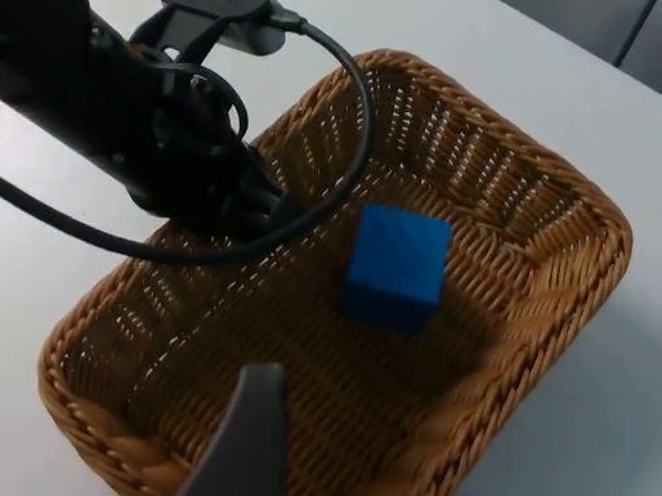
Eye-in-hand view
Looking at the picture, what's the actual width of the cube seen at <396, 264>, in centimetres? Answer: about 5.0 cm
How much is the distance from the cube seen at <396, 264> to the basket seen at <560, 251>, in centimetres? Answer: about 11.1 cm
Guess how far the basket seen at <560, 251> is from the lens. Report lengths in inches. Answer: about 18.3 in
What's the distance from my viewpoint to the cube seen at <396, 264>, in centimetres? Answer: about 42.6 cm
